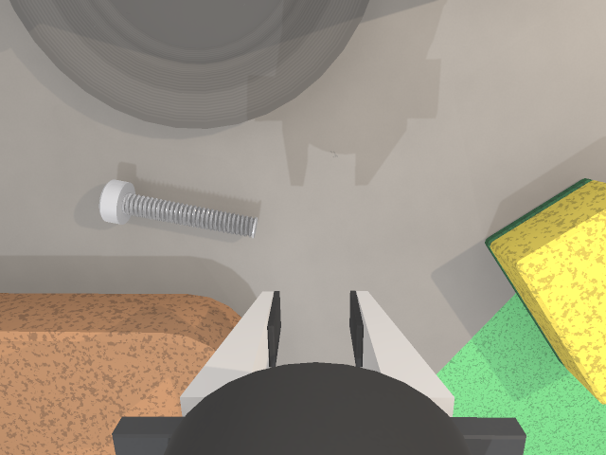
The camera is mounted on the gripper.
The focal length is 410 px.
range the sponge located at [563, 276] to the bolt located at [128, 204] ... 21.7 cm
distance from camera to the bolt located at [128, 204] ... 21.4 cm
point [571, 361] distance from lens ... 21.5 cm
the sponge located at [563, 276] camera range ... 19.4 cm
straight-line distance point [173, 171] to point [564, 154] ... 21.0 cm
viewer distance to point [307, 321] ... 24.8 cm
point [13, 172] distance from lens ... 22.8 cm
